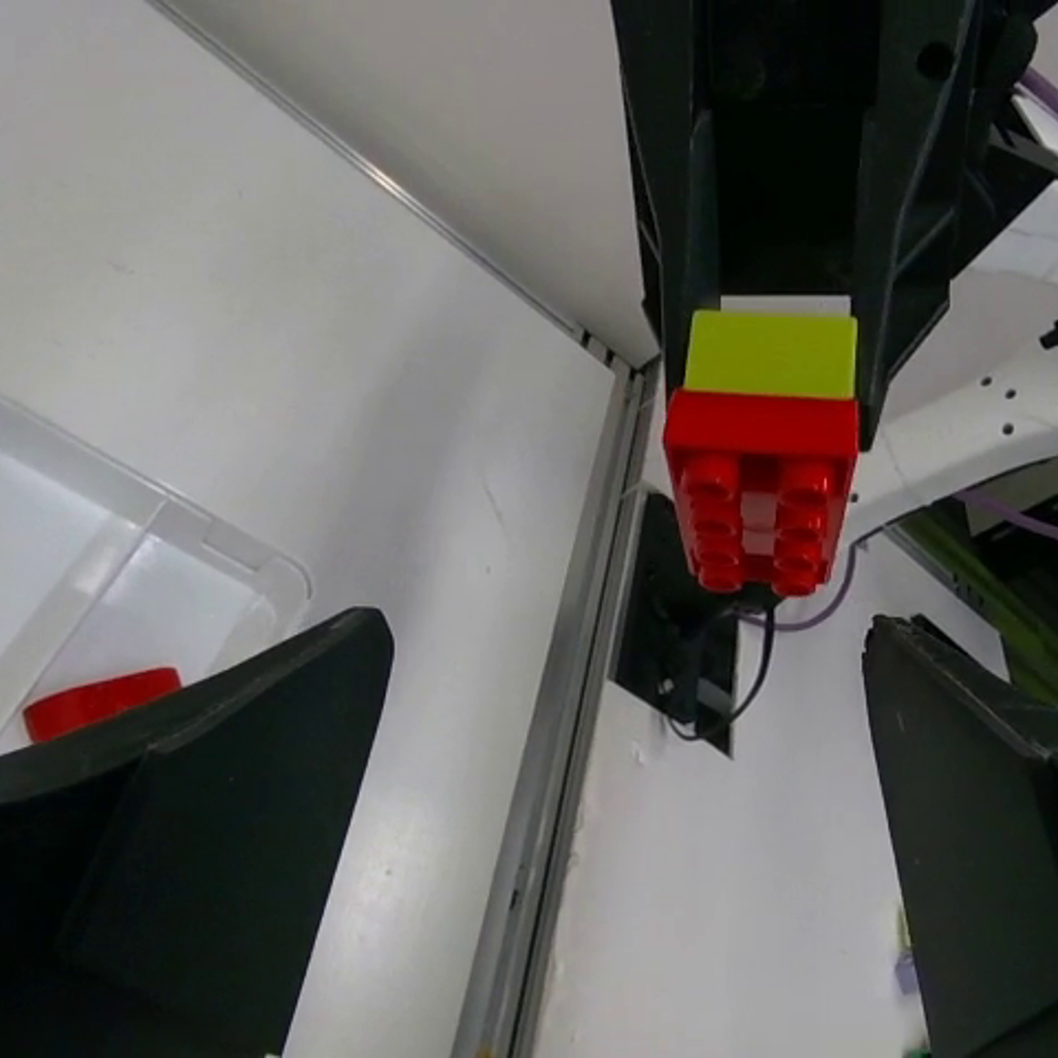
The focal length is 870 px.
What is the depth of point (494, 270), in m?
0.761
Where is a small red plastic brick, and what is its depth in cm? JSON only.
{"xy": [80, 706], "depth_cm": 36.2}
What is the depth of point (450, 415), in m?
0.629
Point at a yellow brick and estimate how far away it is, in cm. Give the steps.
Location: (741, 351)
Edge pixels: (691, 351), (854, 358)
Span in pixels = √((854 − 691)² + (358 − 351)²) = 163 px
True span ≈ 3.1 cm
Depth = focal length × true span ÷ span in pixels = 870 × 3.1 ÷ 163 = 16.5 cm
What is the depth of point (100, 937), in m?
0.074
